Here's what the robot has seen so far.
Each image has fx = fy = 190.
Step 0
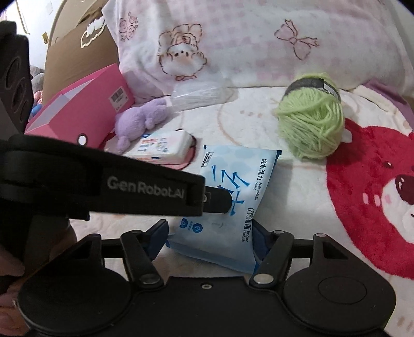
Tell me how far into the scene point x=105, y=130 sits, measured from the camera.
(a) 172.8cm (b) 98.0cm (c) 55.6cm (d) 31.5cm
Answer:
d
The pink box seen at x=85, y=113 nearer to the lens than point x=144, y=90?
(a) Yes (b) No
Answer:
a
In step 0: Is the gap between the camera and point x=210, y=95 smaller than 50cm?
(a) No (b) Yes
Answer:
b
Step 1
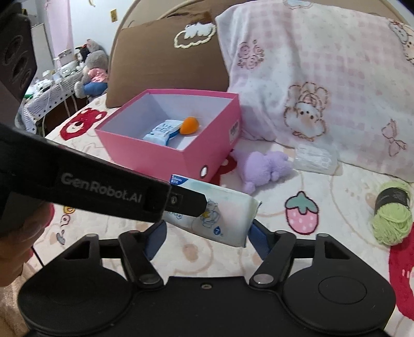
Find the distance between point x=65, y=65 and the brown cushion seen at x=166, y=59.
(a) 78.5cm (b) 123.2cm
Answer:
b
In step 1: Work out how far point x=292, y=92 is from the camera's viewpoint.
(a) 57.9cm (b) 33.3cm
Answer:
b
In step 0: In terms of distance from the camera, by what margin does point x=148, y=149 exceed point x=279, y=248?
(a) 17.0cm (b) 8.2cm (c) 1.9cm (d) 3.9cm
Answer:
a
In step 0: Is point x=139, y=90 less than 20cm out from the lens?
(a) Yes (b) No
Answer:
b
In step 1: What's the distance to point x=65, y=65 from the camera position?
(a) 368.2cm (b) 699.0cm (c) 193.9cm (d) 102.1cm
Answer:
d
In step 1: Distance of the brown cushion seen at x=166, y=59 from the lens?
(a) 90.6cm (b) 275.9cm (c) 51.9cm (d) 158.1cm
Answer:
c
